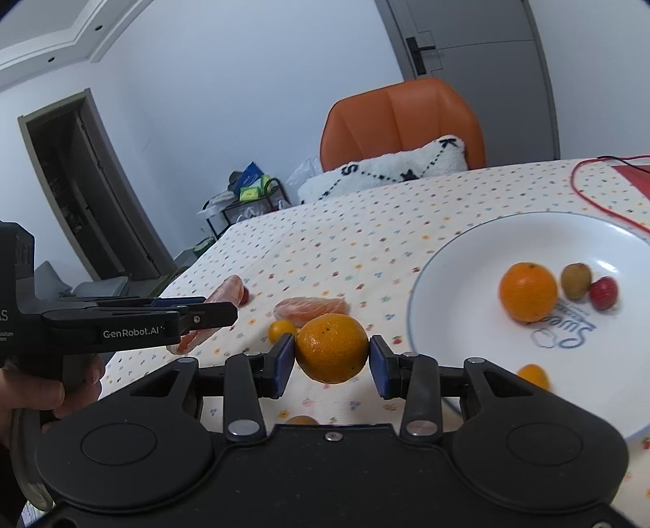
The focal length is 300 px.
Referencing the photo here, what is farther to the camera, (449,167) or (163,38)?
(163,38)

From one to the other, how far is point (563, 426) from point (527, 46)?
1994 mm

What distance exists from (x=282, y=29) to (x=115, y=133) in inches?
75.26

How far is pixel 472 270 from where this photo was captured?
0.225 metres

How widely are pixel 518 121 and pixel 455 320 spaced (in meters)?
1.835

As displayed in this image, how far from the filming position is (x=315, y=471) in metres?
0.046

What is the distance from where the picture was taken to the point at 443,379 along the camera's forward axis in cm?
8.8

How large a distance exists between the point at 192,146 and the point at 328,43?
4.337 feet

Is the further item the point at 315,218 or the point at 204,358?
the point at 315,218

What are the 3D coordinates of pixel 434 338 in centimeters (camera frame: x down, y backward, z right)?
(4.4, -17.9, 6.3)

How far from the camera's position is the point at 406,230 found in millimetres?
355

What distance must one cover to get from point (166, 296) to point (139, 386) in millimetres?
439

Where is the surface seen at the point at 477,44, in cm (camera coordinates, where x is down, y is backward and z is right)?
(-126.7, -121.7, 81.7)

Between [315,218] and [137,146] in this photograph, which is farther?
[137,146]

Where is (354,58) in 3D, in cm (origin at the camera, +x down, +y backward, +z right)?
(-124.2, -148.1, 12.6)

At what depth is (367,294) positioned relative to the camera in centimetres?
28.2

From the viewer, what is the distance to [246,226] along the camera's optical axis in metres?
0.587

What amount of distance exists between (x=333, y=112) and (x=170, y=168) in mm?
2018

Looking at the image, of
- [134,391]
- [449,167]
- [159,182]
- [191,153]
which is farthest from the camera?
[159,182]

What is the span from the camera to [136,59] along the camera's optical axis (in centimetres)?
166.1

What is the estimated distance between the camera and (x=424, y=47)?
1326mm

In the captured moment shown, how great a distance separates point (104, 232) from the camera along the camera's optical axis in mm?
2720

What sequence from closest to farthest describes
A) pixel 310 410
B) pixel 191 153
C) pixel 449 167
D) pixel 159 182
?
pixel 310 410, pixel 449 167, pixel 191 153, pixel 159 182
